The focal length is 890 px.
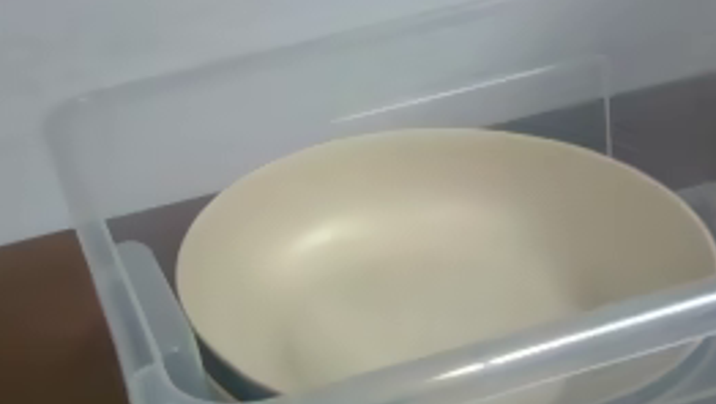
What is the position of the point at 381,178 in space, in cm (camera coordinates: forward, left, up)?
(44.7, -0.9, 1.1)

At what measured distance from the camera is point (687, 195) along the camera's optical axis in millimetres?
552

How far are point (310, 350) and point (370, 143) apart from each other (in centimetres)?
10.9

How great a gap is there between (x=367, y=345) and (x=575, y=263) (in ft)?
0.33

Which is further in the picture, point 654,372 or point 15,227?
point 15,227

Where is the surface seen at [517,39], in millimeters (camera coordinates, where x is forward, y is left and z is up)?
(476, -74, 78)

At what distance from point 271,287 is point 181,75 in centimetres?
10.7

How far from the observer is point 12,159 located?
56.7cm

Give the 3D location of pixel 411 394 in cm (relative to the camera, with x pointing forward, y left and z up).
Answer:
(19.1, -1.1, -4.1)

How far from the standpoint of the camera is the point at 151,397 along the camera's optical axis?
0.616ft

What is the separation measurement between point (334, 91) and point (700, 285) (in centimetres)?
25.3

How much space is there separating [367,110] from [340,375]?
0.464ft

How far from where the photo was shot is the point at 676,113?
0.53m

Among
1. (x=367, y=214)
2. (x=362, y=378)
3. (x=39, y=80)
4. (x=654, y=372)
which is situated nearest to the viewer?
(x=362, y=378)

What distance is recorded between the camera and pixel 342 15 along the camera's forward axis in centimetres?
63.4

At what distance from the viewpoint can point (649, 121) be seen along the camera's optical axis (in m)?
0.53

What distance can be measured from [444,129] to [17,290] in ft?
0.89

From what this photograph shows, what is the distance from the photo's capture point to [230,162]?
43.6 cm

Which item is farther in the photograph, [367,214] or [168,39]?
[168,39]

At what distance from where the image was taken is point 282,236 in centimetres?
42.3

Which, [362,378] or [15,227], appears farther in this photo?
[15,227]

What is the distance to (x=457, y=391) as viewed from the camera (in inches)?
7.66

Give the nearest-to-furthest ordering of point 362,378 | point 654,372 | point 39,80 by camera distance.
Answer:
point 362,378, point 654,372, point 39,80
